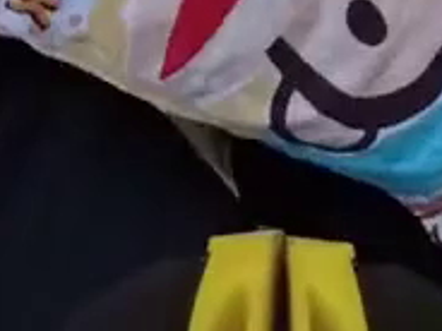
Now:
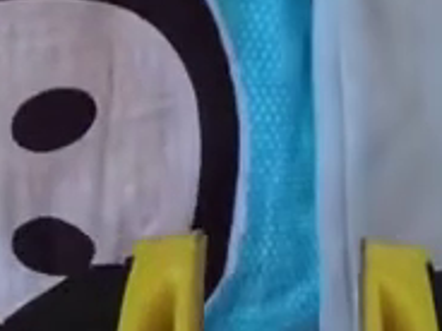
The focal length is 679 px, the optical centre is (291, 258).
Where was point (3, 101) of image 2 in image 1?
out of view
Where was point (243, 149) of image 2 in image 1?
out of view
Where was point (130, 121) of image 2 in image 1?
out of view
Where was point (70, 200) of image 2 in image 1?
out of view
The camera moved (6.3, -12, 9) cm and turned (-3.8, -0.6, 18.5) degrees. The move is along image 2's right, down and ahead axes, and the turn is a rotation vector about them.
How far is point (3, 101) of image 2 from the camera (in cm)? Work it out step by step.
Same point in image 1: out of view, so can't triangulate
Estimated depth: about 15.5 cm
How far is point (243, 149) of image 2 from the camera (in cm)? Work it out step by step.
Same point in image 1: out of view, so can't triangulate
Estimated depth: about 19.9 cm
